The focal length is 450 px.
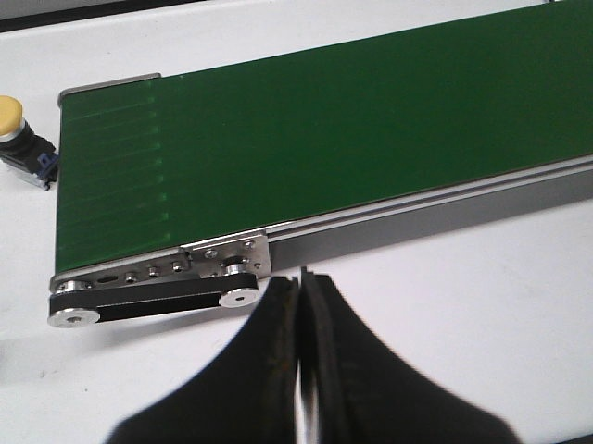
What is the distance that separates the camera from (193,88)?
352 mm

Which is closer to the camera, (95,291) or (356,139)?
(95,291)

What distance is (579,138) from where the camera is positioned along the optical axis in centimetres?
31.4

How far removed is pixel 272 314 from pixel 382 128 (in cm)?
25.0

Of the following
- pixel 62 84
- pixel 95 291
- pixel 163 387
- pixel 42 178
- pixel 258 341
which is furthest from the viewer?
pixel 62 84

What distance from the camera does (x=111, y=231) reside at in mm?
290

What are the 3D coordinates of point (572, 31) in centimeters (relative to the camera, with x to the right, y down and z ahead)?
(22.1, -13.7, 36.9)

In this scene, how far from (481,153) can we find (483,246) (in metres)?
0.080

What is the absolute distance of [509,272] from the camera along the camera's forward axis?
0.339 meters

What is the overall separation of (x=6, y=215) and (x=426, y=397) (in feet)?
1.343

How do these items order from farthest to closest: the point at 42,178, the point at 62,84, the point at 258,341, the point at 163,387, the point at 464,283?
the point at 62,84 > the point at 42,178 > the point at 464,283 > the point at 163,387 > the point at 258,341

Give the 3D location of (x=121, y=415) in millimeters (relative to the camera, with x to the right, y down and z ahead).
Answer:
(-114, 140, 299)

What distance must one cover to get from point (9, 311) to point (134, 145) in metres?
0.154

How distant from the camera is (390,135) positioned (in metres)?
0.322

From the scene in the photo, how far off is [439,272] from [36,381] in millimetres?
293

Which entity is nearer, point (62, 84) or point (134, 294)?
point (134, 294)

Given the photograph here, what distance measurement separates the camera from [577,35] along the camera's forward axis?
0.366 meters

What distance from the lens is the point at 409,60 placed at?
0.360 metres

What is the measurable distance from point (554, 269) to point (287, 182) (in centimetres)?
20.9

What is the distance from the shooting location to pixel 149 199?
0.990 ft

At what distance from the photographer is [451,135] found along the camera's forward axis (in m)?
0.320

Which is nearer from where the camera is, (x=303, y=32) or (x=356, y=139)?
(x=356, y=139)

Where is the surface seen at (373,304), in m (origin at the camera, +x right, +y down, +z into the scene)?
(0.055, 0.075, 0.330)
